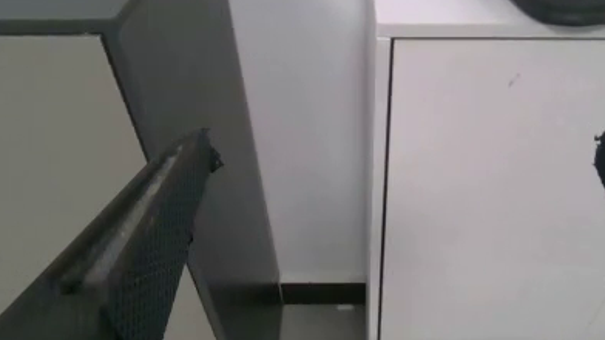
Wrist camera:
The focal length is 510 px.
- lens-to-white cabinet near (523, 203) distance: 13 inches
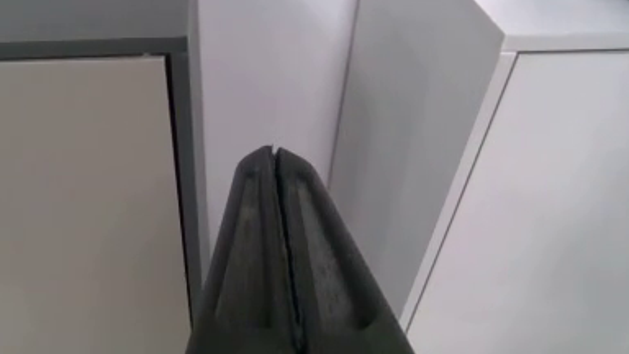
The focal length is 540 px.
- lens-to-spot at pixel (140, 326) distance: 15 inches
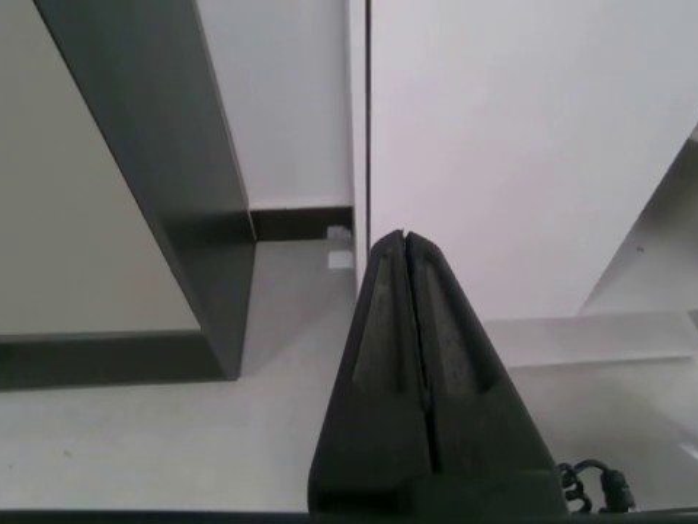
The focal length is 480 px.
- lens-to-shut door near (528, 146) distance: 12 inches
